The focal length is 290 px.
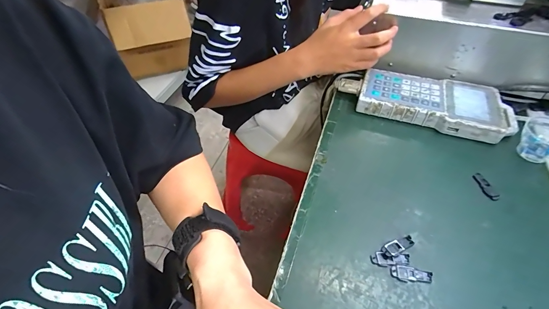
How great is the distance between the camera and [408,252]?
1.055 feet

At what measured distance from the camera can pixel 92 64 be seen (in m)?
0.22

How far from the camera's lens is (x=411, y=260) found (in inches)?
12.46

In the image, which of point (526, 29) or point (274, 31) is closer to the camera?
point (526, 29)

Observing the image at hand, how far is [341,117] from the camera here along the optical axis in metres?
0.47

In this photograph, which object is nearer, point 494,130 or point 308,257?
point 308,257

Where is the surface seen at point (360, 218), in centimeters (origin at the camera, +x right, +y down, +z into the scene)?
(10.0, 7.5, 34.7)

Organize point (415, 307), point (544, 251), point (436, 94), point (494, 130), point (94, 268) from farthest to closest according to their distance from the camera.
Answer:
point (436, 94)
point (494, 130)
point (544, 251)
point (415, 307)
point (94, 268)

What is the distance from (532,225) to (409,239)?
0.518ft

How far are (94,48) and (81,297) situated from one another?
17.7 cm

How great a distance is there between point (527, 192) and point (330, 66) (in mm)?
321

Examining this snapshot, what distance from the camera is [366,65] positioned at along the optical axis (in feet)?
1.58

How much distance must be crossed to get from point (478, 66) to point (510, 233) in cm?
26.3

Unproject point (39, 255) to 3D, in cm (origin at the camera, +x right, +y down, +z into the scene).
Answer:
(-13.9, 6.0, 16.9)

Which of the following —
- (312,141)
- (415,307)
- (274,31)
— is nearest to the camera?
(415,307)

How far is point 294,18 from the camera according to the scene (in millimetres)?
564

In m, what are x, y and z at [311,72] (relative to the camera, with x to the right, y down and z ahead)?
(0.063, -0.141, 0.501)

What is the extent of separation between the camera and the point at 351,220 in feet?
1.14

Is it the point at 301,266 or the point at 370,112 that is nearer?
the point at 301,266

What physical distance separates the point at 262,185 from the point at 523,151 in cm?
92.9

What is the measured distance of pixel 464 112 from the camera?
43.4 centimetres

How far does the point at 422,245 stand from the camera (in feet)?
1.07

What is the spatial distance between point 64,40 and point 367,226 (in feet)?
1.10
